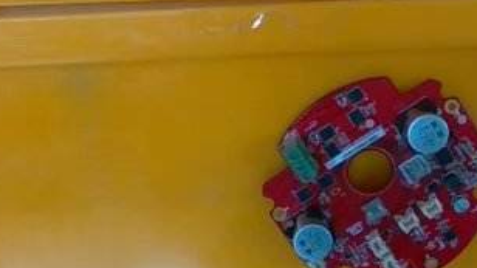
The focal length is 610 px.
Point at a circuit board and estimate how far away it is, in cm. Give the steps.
Pixel: (375, 182)
Edges: (290, 244), (473, 122)
Size in the image = sqrt((473 - 290)^2 + (244 - 122)^2) = 220 px
Actual size: about 8.9 cm
Depth = focal length * actual size / size in the image = 610 * 8.9 / 220 = 24.7 cm
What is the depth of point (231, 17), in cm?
17.4
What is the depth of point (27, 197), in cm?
26.3
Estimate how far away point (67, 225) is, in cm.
26.9
